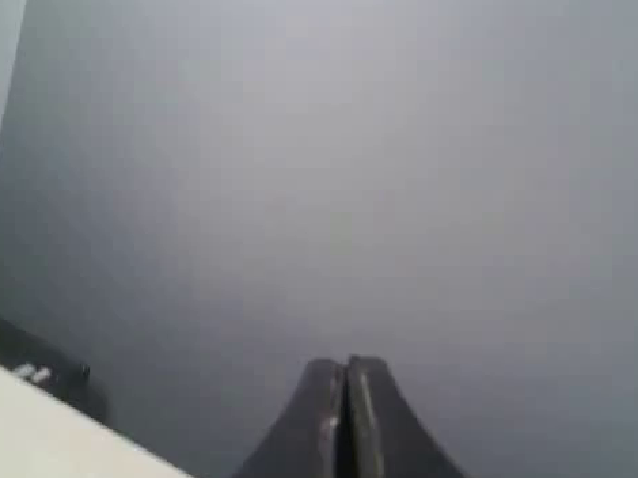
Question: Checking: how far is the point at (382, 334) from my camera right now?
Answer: About 892 mm

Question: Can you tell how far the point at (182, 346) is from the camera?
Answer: About 1032 mm

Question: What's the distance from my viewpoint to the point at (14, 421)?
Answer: About 746 mm

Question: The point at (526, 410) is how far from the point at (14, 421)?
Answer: About 596 mm

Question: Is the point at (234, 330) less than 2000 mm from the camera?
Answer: Yes

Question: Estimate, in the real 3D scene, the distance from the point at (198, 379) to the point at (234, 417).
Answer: About 79 mm

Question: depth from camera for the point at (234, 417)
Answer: About 1019 mm

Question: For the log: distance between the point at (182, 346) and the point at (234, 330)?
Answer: About 99 mm

